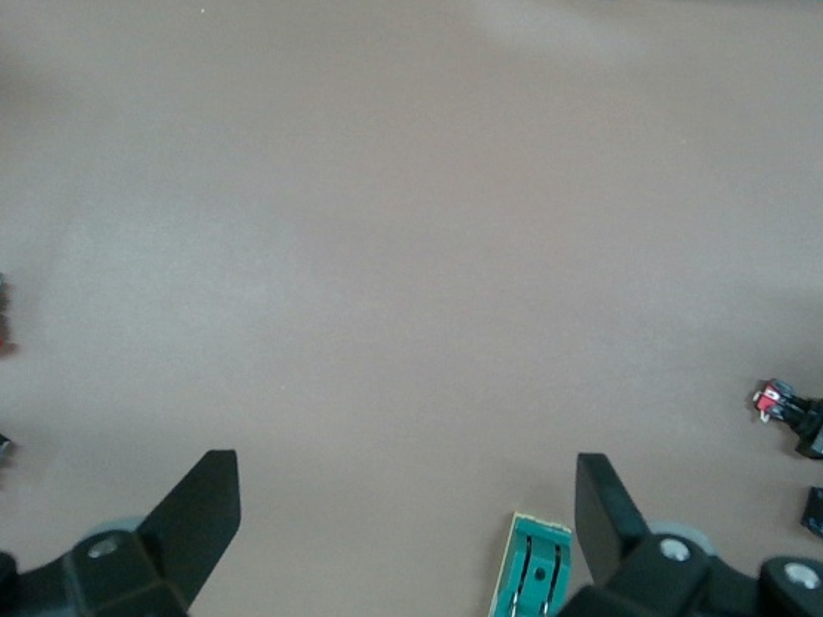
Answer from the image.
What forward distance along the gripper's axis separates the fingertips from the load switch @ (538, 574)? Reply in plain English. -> The remaining forward travel before the fingers are even with the load switch @ (538, 574) is 0.229 m.
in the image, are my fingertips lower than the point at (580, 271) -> Yes.
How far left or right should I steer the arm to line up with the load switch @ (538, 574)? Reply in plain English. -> The TCP must translate sideways to align with the load switch @ (538, 574), by 0.078 m to the right.
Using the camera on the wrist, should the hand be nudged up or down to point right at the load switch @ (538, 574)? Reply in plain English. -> Per the wrist feed, pointing the jaws at the load switch @ (538, 574) needs a move down.
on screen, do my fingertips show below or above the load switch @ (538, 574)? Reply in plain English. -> In the image, the fingertips are above the load switch @ (538, 574).
